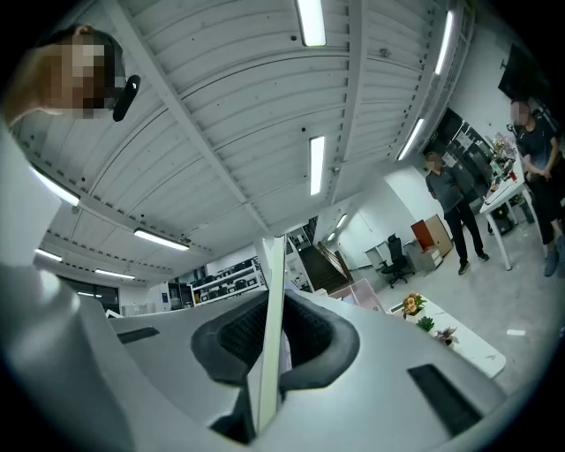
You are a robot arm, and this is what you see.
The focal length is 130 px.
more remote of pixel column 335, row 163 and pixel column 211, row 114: pixel column 335, row 163
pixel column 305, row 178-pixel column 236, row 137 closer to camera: pixel column 236, row 137
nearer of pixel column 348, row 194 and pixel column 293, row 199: pixel column 293, row 199
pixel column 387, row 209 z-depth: 3.08 metres
